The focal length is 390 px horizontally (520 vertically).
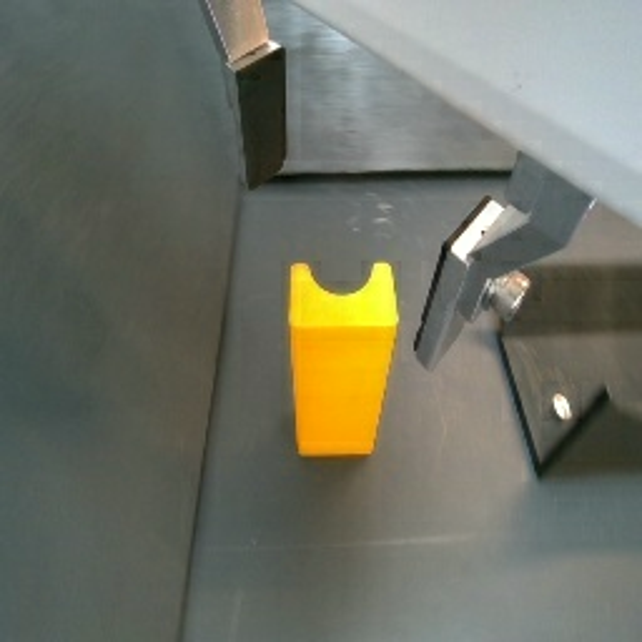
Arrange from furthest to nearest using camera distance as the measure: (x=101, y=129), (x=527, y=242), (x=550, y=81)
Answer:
(x=101, y=129), (x=527, y=242), (x=550, y=81)

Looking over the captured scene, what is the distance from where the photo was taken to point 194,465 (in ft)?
0.765

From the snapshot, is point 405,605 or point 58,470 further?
point 405,605

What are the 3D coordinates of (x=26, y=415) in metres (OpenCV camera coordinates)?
(-0.129, 0.031, 0.175)

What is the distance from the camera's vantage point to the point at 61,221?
216 mm

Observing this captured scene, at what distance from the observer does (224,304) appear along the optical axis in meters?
0.305

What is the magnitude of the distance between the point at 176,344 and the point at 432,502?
17.5cm

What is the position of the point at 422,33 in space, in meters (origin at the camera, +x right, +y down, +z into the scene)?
(0.020, -0.041, 0.073)

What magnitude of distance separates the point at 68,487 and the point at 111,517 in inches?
0.89

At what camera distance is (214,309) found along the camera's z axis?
0.288 m

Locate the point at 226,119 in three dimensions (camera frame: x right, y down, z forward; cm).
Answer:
(-8.1, -14.3, 36.5)

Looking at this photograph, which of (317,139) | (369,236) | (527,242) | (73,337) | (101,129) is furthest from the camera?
(317,139)

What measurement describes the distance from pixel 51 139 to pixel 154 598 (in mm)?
200

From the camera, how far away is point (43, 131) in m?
0.225

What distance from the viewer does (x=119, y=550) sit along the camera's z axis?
0.186 metres

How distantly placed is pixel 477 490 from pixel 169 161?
0.910 feet

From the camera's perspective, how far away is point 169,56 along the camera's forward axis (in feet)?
1.119

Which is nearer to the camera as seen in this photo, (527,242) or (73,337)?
(527,242)

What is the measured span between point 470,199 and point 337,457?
0.766ft

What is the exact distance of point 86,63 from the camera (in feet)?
0.870

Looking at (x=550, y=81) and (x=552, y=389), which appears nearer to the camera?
(x=550, y=81)

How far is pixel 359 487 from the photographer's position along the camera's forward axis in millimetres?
239

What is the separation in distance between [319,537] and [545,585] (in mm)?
125
